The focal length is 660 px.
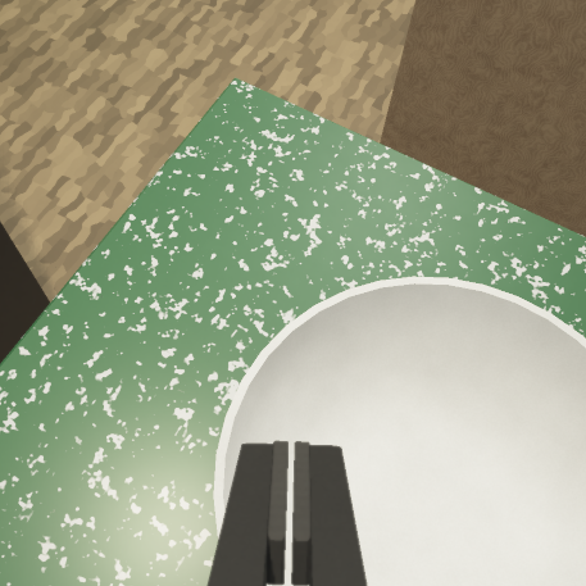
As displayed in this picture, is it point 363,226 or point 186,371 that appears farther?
point 363,226

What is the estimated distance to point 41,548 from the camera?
0.23 meters

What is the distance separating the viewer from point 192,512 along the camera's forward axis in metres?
0.24

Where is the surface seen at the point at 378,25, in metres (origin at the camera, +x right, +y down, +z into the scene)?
(0.196, -0.610, 1.528)

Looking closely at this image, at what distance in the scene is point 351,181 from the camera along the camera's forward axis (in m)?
0.32

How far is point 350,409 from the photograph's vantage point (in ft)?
0.85

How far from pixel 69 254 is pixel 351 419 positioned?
105.3 centimetres

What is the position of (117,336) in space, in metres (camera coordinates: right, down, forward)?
(-0.073, 0.018, 0.274)

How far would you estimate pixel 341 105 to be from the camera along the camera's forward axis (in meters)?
1.41

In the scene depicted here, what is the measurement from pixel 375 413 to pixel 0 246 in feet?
2.18

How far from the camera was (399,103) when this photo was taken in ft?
2.63

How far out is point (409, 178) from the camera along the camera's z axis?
0.32m

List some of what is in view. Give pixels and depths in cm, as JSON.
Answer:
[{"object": "bowl", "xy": [462, 476], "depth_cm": 25.0}]

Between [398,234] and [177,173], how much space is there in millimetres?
107

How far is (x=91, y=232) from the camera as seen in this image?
1.24 m

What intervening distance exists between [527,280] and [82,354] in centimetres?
19.5
